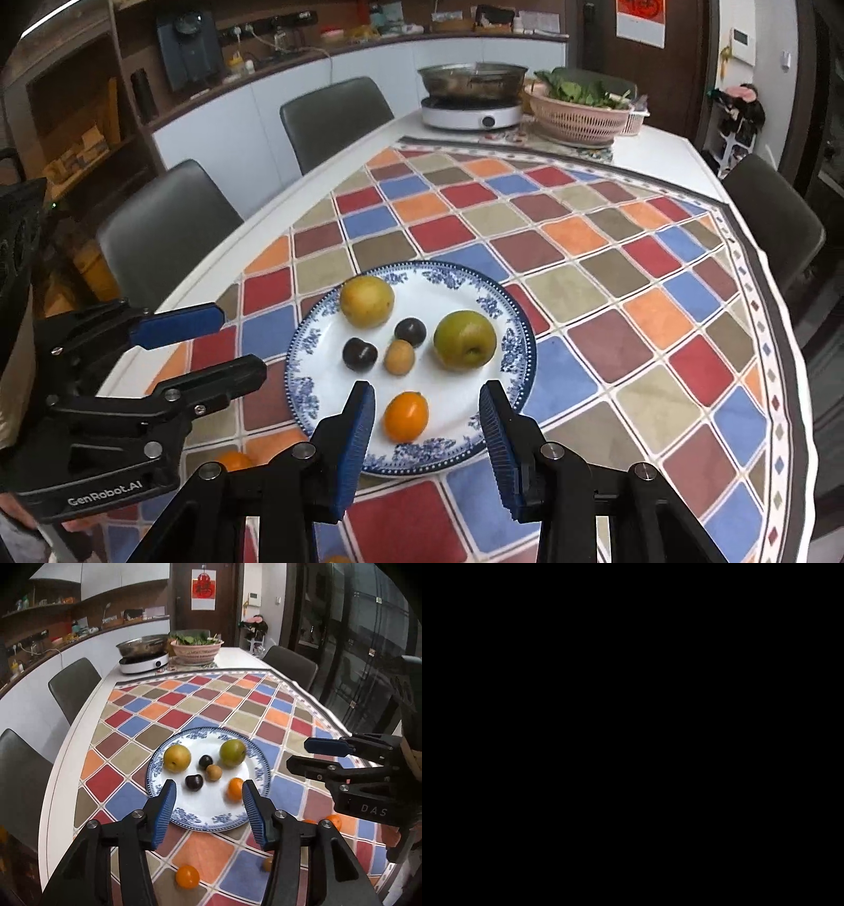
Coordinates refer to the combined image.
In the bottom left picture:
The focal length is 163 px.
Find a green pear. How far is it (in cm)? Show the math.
Location: (233, 750)
Edge pixels: (230, 739), (234, 766)
Apparent span = sqrt((234 - 230)^2 + (766 - 739)^2) = 27 px
True span: about 4.9 cm
Depth = focal length * true span / apparent span = 163 * 4.9 / 27 = 29.6 cm
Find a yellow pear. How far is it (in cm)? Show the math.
Location: (176, 758)
Edge pixels: (177, 744), (177, 773)
Apparent span = 773 - 744 = 29 px
True span: about 4.8 cm
Depth = focal length * true span / apparent span = 163 * 4.8 / 29 = 27.0 cm
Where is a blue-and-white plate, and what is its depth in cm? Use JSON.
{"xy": [182, 816], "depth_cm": 21.9}
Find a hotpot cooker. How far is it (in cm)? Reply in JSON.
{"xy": [143, 660], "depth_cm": 60.2}
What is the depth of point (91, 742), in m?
0.334
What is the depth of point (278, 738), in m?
0.360
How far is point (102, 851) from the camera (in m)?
0.054
